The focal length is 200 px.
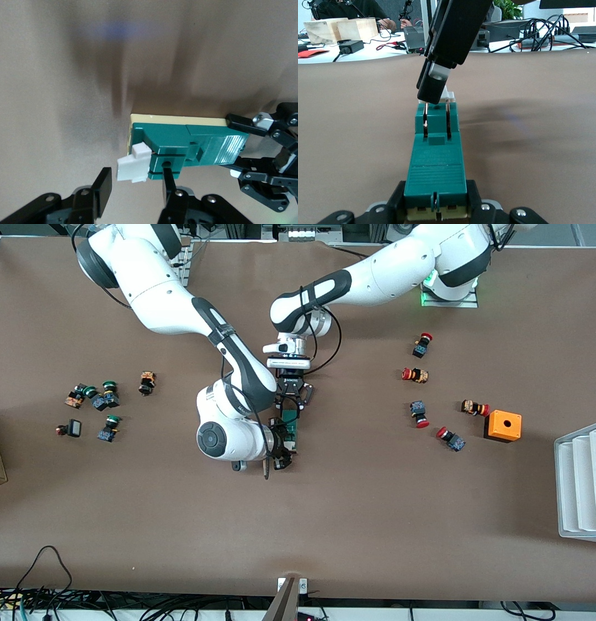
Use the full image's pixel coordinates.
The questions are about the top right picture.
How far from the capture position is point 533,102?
29.2 cm

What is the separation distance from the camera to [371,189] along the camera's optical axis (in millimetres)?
167

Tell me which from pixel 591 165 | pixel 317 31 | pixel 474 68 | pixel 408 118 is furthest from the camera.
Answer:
pixel 317 31

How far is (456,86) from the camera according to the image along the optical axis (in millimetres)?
362

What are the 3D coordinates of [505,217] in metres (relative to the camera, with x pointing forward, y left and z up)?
(0.111, -0.034, -0.061)

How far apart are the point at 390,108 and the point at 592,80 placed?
0.358 meters

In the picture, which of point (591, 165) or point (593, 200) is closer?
point (593, 200)

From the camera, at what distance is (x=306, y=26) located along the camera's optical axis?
88.4 cm

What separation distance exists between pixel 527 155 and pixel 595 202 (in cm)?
6.4

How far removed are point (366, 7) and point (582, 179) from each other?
2195mm

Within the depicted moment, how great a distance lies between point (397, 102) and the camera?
12.45 inches

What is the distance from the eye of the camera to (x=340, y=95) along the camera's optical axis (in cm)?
35.7

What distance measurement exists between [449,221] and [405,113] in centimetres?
17.6

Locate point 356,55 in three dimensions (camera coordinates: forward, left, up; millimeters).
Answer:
(669, 305, 190)

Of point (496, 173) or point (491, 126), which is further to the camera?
point (491, 126)

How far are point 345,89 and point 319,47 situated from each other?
2.008ft

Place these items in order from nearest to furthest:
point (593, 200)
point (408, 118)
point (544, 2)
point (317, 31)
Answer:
point (593, 200)
point (408, 118)
point (544, 2)
point (317, 31)

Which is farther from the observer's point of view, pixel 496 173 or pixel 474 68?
pixel 474 68

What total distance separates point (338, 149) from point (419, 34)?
0.546 meters

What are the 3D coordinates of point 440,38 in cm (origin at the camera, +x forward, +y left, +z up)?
(15.0, 0.5, 5.5)

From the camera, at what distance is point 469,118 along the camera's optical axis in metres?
0.262

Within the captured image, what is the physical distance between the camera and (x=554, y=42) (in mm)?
664

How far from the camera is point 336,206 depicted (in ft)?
0.507
